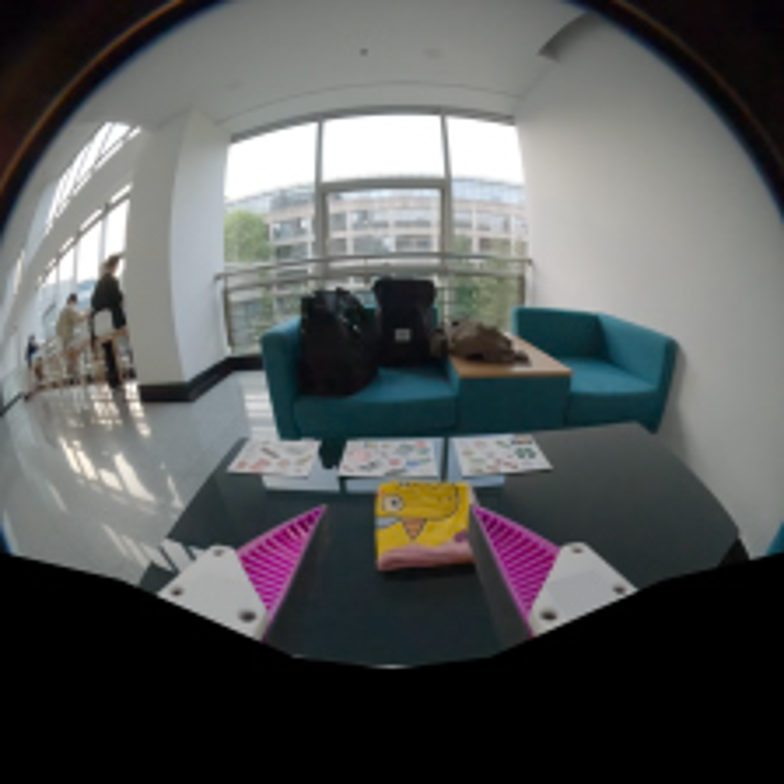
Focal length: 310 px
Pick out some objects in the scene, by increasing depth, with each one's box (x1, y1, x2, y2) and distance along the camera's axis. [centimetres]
1. yellow folded cloth: [374, 480, 472, 570]; 45.6 cm
2. white sticker sheet: [455, 434, 553, 476]; 67.3 cm
3. white sticker sheet: [228, 438, 322, 480]; 67.7 cm
4. white sticker sheet: [340, 441, 438, 476]; 68.5 cm
5. black backpack: [298, 287, 378, 396]; 102.2 cm
6. wooden side table: [448, 336, 570, 434]; 104.3 cm
7. teal sofa: [262, 318, 458, 441]; 106.2 cm
8. brown bag: [444, 318, 528, 364]; 111.0 cm
9. teal sofa: [511, 308, 676, 430]; 132.7 cm
10. black backpack: [374, 276, 434, 364]; 140.3 cm

